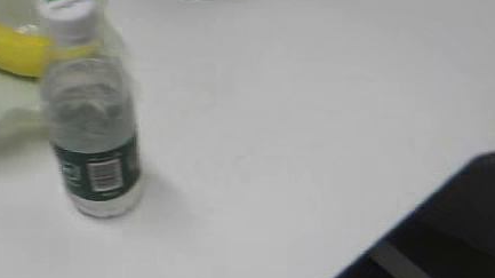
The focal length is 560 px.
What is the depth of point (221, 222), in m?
0.429
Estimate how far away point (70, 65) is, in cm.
32.9
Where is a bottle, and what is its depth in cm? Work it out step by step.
Location: (85, 84)
Endpoints: (42, 108), (131, 95)
Span in the image = √((131 - 42)² + (108 - 95)²) = 90 px
Actual span ≈ 5.5 cm
Depth = focal length × actual span / span in the image = 560 × 5.5 / 90 = 34.2 cm
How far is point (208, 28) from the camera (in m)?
0.565
